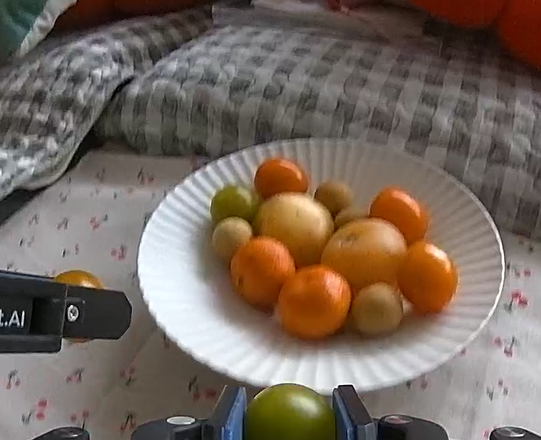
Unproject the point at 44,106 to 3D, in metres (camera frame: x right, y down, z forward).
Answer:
(-0.212, -0.111, 0.446)

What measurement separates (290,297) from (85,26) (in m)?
0.489

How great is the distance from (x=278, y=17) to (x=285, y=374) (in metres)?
0.410

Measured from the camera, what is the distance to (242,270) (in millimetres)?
286

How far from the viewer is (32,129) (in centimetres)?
43.9

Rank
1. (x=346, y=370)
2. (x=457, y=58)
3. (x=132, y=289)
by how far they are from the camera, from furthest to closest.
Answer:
1. (x=457, y=58)
2. (x=132, y=289)
3. (x=346, y=370)

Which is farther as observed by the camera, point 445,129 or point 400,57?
point 400,57

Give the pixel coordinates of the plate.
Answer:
(473,238)

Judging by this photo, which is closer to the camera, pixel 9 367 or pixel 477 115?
pixel 9 367

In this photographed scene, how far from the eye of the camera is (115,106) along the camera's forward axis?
46.0 cm

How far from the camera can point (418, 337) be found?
0.815 feet

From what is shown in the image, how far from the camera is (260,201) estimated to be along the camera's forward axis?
32.9cm

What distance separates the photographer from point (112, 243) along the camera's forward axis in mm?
367

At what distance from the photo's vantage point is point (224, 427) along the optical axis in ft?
0.343

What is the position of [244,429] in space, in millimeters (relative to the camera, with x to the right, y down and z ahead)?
(-7, 53, 124)

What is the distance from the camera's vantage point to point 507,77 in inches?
16.15

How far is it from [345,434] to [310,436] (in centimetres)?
1.9

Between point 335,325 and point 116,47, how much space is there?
0.393 metres

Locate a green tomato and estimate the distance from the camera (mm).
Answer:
[289,426], 121 mm
